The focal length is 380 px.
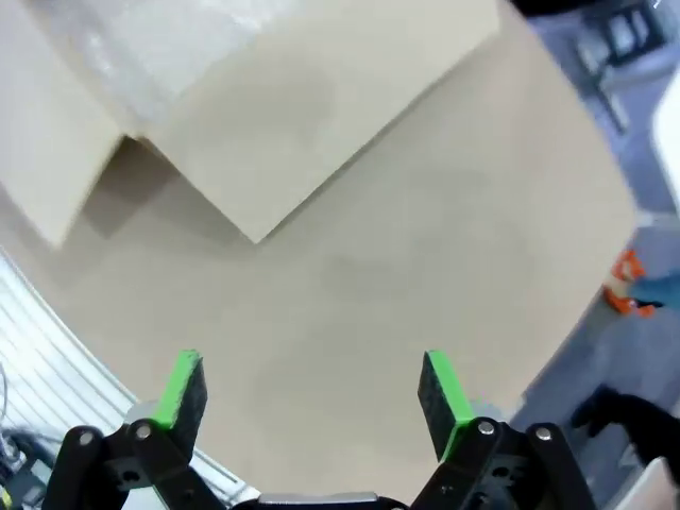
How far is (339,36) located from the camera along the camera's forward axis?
0.249 meters

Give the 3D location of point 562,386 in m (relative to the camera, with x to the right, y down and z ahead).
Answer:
(1.037, 0.579, 1.531)

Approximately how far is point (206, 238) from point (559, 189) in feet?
1.291

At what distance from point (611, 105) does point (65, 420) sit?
2293 millimetres

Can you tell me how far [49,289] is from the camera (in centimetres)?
29.5

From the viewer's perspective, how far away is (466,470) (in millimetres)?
78

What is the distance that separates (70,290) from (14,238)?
86mm

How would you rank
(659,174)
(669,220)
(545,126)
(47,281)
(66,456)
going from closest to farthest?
(66,456)
(47,281)
(545,126)
(669,220)
(659,174)

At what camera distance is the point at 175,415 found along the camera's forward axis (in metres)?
0.096

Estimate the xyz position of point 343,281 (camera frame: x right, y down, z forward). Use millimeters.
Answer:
(2, 17, 356)

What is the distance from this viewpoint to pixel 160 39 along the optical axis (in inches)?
11.24

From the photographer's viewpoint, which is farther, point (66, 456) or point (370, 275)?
point (370, 275)

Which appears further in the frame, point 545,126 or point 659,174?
point 659,174

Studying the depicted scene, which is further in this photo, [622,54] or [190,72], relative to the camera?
[622,54]

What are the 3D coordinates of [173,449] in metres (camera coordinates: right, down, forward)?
(-0.041, 0.046, 0.081)

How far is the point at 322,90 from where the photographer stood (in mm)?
269

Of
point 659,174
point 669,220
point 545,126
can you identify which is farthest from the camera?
point 659,174

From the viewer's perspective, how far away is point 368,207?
1.162ft

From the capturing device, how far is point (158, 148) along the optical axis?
22.0cm

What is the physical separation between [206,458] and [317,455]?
0.705ft

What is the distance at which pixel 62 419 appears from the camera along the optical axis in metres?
0.436

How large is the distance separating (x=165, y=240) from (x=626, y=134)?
218.7 cm

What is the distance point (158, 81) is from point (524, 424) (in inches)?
70.71
